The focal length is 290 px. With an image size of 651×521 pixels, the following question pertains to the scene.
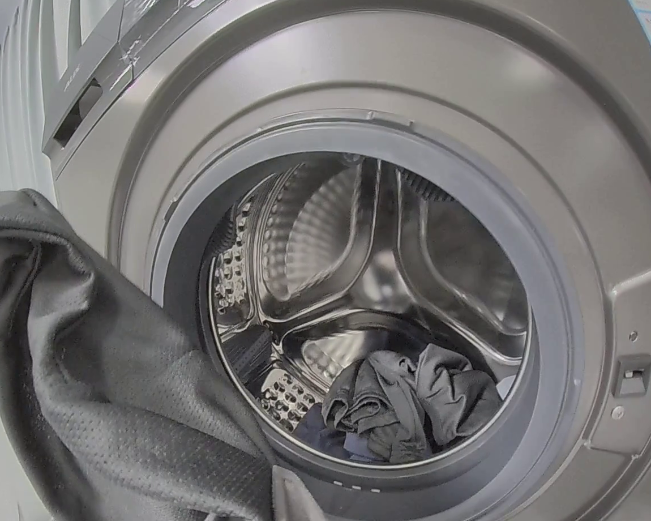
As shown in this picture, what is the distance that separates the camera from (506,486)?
0.141 m

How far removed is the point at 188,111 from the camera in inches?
7.62

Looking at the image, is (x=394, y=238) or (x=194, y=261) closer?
(x=194, y=261)

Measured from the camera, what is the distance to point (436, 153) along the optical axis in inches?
5.52

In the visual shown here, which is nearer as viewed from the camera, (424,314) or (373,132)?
(373,132)

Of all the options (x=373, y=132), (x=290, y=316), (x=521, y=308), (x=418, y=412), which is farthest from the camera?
(x=290, y=316)

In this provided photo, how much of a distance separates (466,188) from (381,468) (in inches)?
10.63

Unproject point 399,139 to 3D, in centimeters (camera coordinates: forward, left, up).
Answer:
(14.4, -3.7, 6.0)

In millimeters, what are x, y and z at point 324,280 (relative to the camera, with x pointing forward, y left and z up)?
(485, 2, -32)

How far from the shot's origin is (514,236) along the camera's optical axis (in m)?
0.132

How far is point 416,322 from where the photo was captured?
1.454 ft

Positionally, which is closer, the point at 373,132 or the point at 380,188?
the point at 373,132

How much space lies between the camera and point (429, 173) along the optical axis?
142 millimetres

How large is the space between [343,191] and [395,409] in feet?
1.051

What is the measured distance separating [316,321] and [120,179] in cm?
37.6

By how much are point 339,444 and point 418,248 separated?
292mm

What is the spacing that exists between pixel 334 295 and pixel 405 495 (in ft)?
1.025

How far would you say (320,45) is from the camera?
0.153 m

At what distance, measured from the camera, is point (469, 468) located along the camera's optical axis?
192 millimetres

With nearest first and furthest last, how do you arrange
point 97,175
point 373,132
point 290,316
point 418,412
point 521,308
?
point 373,132
point 97,175
point 418,412
point 521,308
point 290,316

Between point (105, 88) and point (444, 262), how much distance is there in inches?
17.74

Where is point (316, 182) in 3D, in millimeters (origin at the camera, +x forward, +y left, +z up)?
(489, 13, 130)

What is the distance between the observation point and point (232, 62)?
0.567 ft
